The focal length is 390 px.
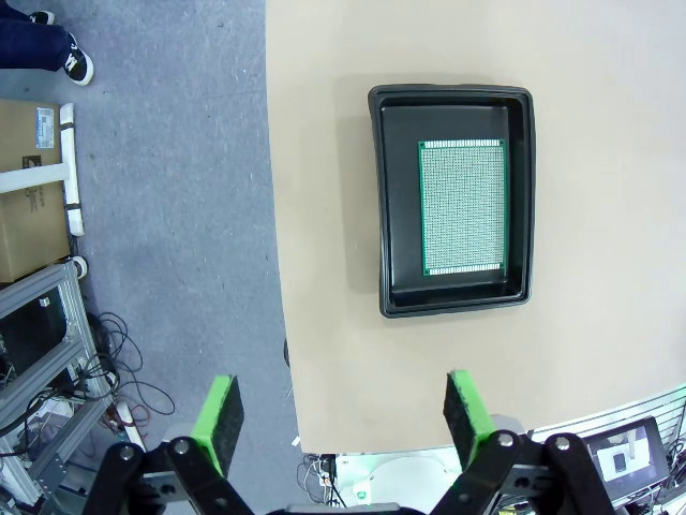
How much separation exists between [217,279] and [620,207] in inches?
47.19

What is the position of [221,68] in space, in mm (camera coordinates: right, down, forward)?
(-384, -613, 1073)

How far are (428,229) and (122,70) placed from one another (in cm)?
127.3

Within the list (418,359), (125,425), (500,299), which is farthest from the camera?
(125,425)

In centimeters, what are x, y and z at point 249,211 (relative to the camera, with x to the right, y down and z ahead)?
(-30.2, -16.2, 121.1)

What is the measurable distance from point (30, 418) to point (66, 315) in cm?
57.0

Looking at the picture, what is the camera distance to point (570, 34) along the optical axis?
11.05 inches

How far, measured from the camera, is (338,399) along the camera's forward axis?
38.6 centimetres

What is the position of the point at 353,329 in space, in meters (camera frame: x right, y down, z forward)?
(0.010, 0.064, 0.363)

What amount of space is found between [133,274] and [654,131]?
1.484 meters

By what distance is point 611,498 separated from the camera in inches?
19.67

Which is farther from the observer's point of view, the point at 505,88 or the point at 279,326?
the point at 279,326

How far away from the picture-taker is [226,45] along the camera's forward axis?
3.447 ft

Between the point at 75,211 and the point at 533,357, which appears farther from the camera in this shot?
the point at 75,211

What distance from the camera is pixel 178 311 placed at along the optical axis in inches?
51.84

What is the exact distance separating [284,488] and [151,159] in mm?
1519

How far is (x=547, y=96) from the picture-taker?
0.300m

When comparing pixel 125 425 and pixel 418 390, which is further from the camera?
pixel 125 425

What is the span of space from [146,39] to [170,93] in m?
0.238

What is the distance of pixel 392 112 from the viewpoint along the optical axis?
0.304 meters

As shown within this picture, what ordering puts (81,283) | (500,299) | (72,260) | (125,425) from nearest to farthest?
(500,299) → (72,260) → (81,283) → (125,425)

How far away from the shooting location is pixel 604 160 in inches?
12.43

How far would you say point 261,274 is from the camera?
4.177ft
